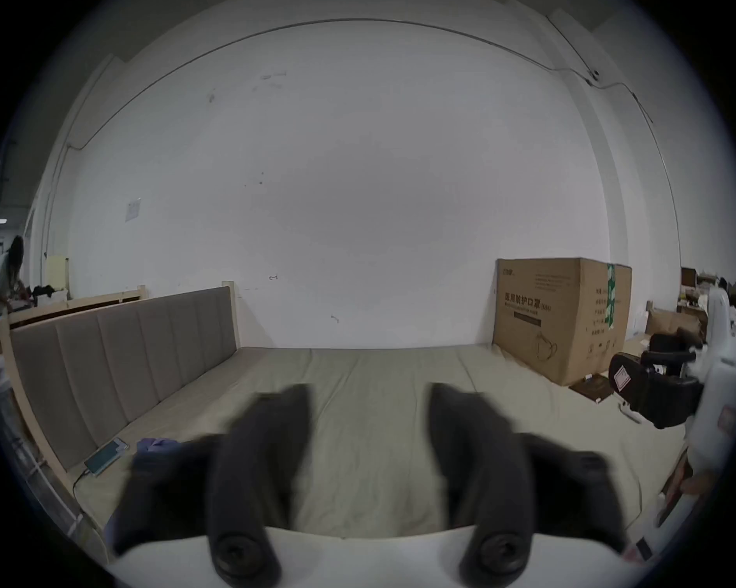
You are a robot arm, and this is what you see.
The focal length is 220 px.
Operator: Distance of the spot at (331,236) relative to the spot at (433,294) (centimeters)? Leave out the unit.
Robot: 61.9
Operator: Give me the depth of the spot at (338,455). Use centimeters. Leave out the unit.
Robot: 41.8
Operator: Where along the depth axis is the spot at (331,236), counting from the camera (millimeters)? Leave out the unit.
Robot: 1103
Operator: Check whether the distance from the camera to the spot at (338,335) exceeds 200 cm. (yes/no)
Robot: No.
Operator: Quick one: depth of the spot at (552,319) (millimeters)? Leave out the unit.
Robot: 694
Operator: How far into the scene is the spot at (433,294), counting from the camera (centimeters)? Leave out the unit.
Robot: 114.7
